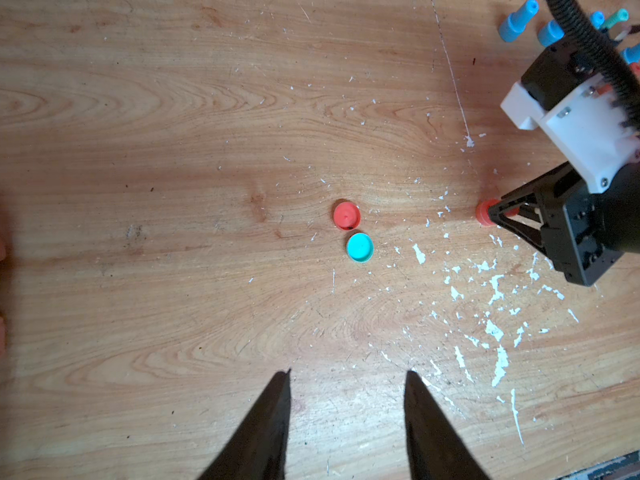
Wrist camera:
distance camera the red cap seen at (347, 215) That's 0.261 meters.
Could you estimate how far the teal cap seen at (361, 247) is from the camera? Approximately 0.259 meters.
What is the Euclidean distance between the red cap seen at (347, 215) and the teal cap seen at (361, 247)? It's about 0.032 meters.
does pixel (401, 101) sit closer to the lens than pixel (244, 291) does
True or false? false
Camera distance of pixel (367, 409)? 0.247 meters or so.
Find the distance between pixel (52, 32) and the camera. 0.247 meters.
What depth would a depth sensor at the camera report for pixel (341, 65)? About 0.282 meters from the camera.
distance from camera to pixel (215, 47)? Somewhere near 0.266 meters.
